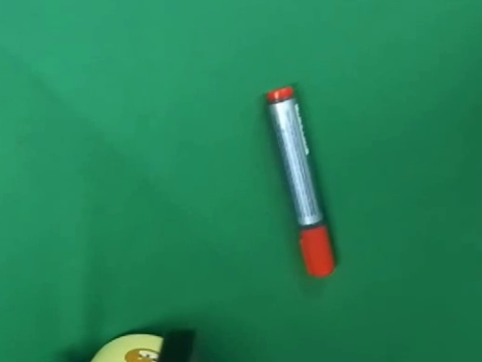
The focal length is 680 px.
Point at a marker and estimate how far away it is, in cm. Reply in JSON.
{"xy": [298, 171], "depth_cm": 44.1}
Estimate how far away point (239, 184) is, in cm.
46.2
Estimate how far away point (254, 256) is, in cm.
48.0
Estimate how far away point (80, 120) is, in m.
0.453
